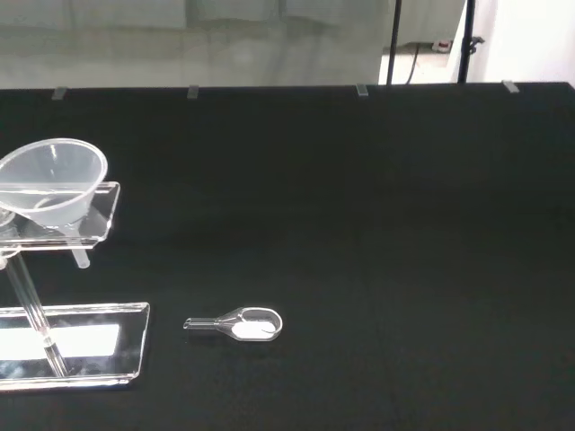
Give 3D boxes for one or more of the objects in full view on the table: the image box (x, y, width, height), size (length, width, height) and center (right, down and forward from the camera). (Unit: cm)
clear plastic scoop: [183, 307, 100, 34], [10.5, 2.8, 2.1], [-5.9, 11.8, 59.5] cm

